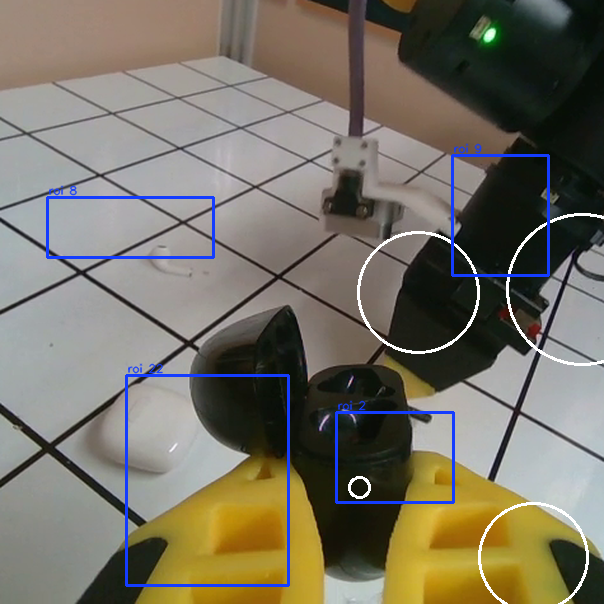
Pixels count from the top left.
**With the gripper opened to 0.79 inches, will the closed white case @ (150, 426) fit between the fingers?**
No.

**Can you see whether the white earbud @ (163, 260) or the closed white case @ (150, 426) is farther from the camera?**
The white earbud.

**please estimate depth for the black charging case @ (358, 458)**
About 3.0 inches.

